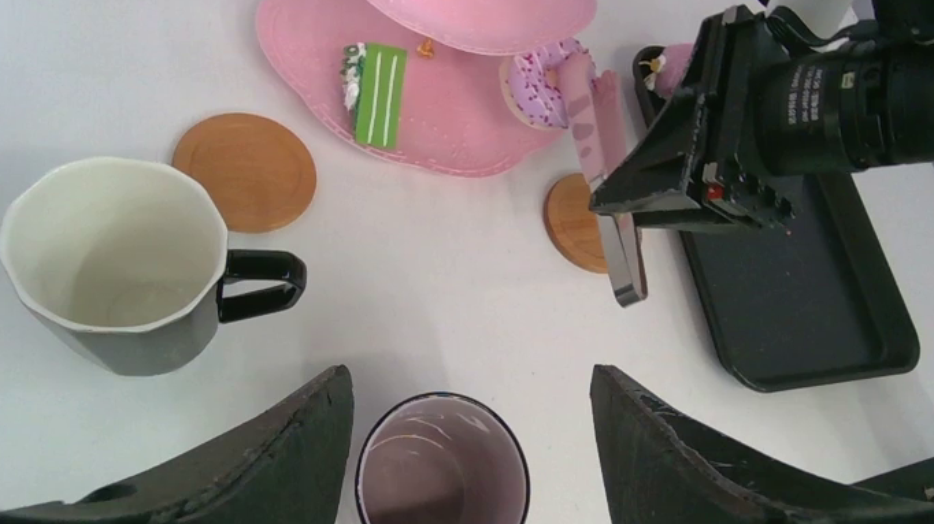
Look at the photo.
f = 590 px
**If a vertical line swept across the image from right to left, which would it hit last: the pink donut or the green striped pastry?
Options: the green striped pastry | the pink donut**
the green striped pastry

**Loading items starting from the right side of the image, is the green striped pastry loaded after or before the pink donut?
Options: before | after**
after

